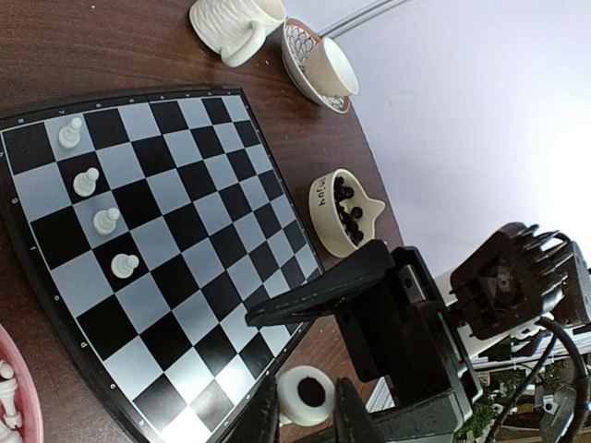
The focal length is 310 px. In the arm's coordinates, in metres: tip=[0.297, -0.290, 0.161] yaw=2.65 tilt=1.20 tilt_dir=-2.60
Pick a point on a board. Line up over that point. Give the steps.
Board: pixel (159, 339)
Where the gripper would land: (307, 391)
Error right in the picture ≈ 0.012 m, after correcting for the viewing angle (in raw pixels, the point is left of the landing spot)
Error up in the picture ≈ 0.027 m
Picture right, in the arm's axes = (cos(yaw), sin(yaw)) = (cos(2.65), sin(2.65)) = (-0.882, 0.472)
Picture up, in the arm's axes = (-sin(yaw), cos(yaw)) = (-0.472, -0.882)
Move = error right · picture right + error up · picture up = 0.012 · (-0.882, 0.472) + 0.027 · (-0.472, -0.882) = (-0.023, -0.018) m
Goal = tip + move = (0.297, -0.290) + (-0.023, -0.018) = (0.274, -0.308) m
Length of the move = √((-0.023)² + (-0.018)²) = 0.029 m
Lined up already (within 0.02 m)? 0.029 ≥ 0.02, so no
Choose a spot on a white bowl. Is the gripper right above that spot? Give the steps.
White bowl: pixel (327, 223)
Where the gripper would land: (307, 391)
Error right in the picture ≈ 0.210 m
Error up in the picture ≈ 0.205 m
Picture right, in the arm's axes = (cos(yaw), sin(yaw)) = (cos(2.65), sin(2.65)) = (-0.882, 0.472)
Picture up, in the arm's axes = (-sin(yaw), cos(yaw)) = (-0.472, -0.882)
Move = error right · picture right + error up · picture up = 0.210 · (-0.882, 0.472) + 0.205 · (-0.472, -0.882) = (-0.282, -0.082) m
Goal = tip + move = (0.297, -0.290) + (-0.282, -0.082) = (0.015, -0.372) m
Length of the move = √((-0.282)² + (-0.082)²) = 0.294 m
Lined up (within 0.02 m)? 0.294 ≥ 0.02, so no
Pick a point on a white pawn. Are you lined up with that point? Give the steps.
White pawn: pixel (68, 136)
Where the gripper would land: (307, 391)
Error right in the picture ≈ -0.096 m
Error up in the picture ≈ 0.130 m
Picture right, in the arm's axes = (cos(yaw), sin(yaw)) = (cos(2.65), sin(2.65)) = (-0.882, 0.472)
Picture up, in the arm's axes = (-sin(yaw), cos(yaw)) = (-0.472, -0.882)
Move = error right · picture right + error up · picture up = -0.096 · (-0.882, 0.472) + 0.130 · (-0.472, -0.882) = (0.023, -0.160) m
Goal = tip + move = (0.297, -0.290) + (0.023, -0.160) = (0.320, -0.450) m
Length of the move = √(0.023² + (-0.160)²) = 0.162 m
Lined up (within 0.02 m)? 0.162 ≥ 0.02, so no
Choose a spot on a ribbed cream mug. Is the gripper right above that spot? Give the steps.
Ribbed cream mug: pixel (235, 28)
Where the gripper would land: (307, 391)
Error right in the picture ≈ -0.017 m
Error up in the picture ≈ 0.351 m
Picture right, in the arm's axes = (cos(yaw), sin(yaw)) = (cos(2.65), sin(2.65)) = (-0.882, 0.472)
Picture up, in the arm's axes = (-sin(yaw), cos(yaw)) = (-0.472, -0.882)
Move = error right · picture right + error up · picture up = -0.017 · (-0.882, 0.472) + 0.351 · (-0.472, -0.882) = (-0.151, -0.318) m
Goal = tip + move = (0.297, -0.290) + (-0.151, -0.318) = (0.146, -0.608) m
Length of the move = √((-0.151)² + (-0.318)²) = 0.352 m
Lined up (within 0.02 m)? 0.352 ≥ 0.02, so no
